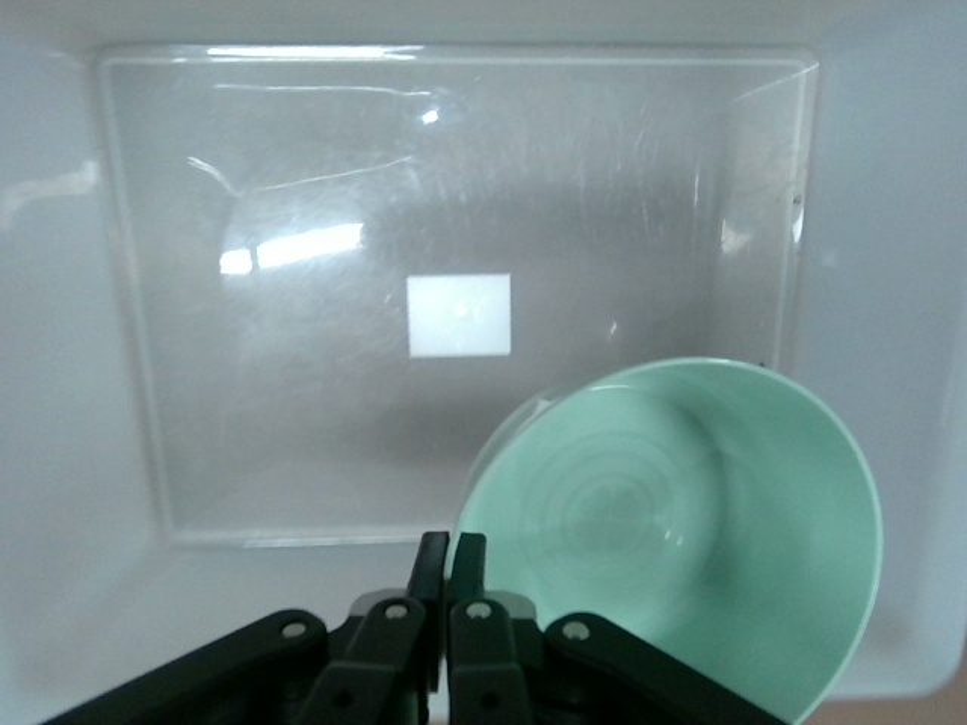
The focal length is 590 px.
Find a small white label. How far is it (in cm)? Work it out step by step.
Location: (458, 313)
Edge pixels: (408, 316), (509, 316)
Apparent span = 509 - 408 = 101 px
True span: about 4.5 cm
Distance from the camera = focal length * true span / apparent span = 590 * 4.5 / 101 = 26.3 cm
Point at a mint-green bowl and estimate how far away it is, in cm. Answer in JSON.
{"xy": [686, 499], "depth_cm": 20.5}
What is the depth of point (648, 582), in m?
0.21
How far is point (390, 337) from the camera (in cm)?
26.1
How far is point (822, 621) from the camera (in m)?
0.17
